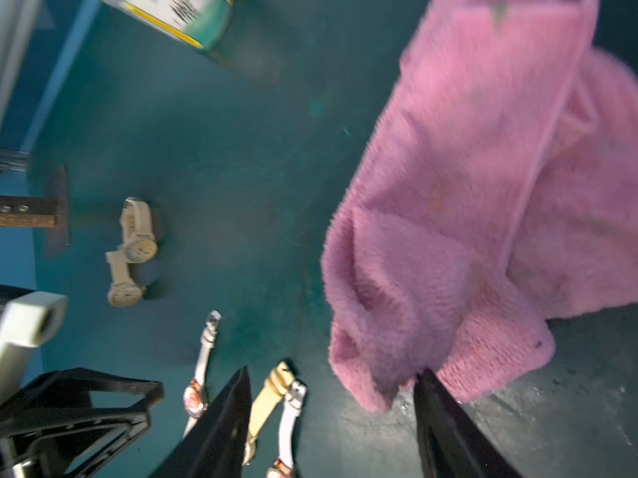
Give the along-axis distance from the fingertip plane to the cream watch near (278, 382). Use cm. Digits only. 7.6
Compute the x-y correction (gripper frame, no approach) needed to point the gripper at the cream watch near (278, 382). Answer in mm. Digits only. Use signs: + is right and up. (-37, -100)
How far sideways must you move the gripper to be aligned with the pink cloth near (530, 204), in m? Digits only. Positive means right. +0.089
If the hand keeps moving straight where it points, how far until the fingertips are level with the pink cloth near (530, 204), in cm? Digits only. 5.2
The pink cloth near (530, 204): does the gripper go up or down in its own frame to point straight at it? up
